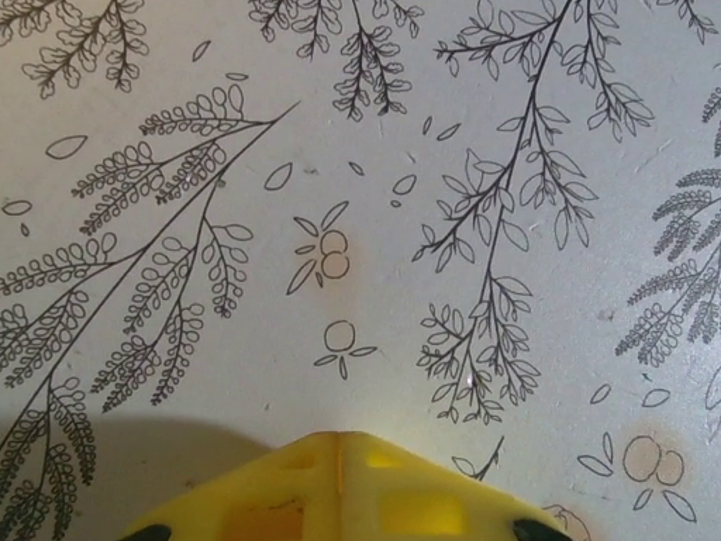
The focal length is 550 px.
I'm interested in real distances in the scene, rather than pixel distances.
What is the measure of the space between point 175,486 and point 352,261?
49mm

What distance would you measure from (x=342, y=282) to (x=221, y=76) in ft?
0.143

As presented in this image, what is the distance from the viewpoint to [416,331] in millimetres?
102

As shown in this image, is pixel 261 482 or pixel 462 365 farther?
pixel 462 365

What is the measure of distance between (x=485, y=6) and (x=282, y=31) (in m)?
0.042

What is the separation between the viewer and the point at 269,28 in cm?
10.1

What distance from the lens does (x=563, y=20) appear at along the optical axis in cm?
11.5

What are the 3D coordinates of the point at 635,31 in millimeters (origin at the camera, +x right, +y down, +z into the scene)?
(59, -51, 118)

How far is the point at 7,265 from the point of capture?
0.088 meters

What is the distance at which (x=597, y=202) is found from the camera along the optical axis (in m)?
0.112

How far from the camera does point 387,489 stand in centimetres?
7.2

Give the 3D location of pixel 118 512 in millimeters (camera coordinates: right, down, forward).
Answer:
(-40, 40, 88)

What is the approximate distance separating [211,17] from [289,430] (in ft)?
0.250

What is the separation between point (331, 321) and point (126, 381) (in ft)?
0.119

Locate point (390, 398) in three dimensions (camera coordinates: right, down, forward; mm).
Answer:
(5, 23, 100)

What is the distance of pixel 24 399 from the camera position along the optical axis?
8.6 centimetres

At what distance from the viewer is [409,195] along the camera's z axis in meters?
0.104

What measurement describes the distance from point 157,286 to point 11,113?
0.039 meters

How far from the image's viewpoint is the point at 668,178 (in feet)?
0.382
